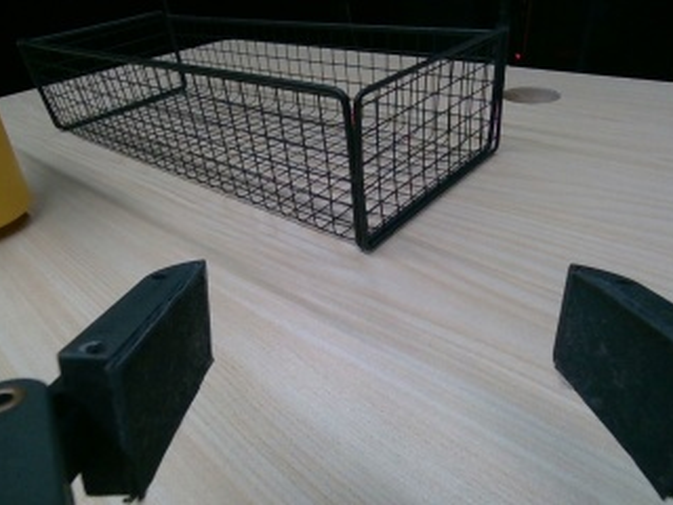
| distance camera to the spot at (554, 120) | 13.6 inches |
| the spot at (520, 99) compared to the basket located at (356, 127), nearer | the basket located at (356, 127) |
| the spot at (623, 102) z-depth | 14.4 inches |
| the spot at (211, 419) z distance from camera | 6.1 inches |
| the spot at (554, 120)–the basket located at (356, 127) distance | 9.0 inches |
